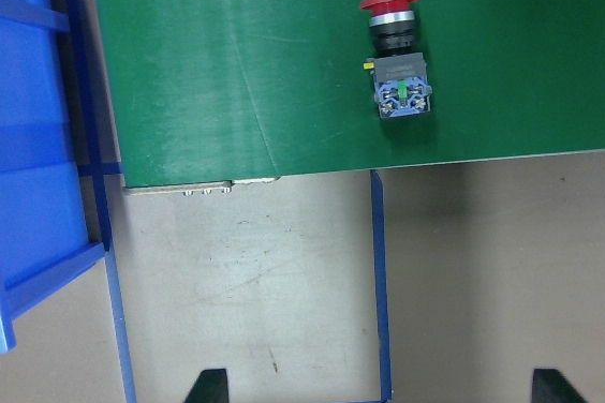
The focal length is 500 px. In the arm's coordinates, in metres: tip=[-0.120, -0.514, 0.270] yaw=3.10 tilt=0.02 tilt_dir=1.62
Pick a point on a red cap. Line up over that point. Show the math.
Red cap: pixel (397, 0)
Where the gripper would land: (361, 222)
Offset right in the picture: about 0.024 m
Offset up in the picture: about 0.164 m
Picture right, in the arm's axes = (cos(yaw), sin(yaw)) = (cos(3.10), sin(3.10)) = (-0.999, 0.042)
Picture up, in the arm's axes = (-sin(yaw), cos(yaw)) = (-0.042, -0.999)
Move = offset right * picture right + offset up * picture up = 0.024 * (-0.999, 0.042) + 0.164 * (-0.042, -0.999) = (-0.031, -0.163) m
New position = tip + move = (-0.120, -0.514) + (-0.031, -0.163) = (-0.151, -0.677) m
Distance to move = sqrt((-0.031)^2 + (-0.163)^2) = 0.166 m
Already lined up (within 0.02 m)? 0.166 >= 0.02, so no
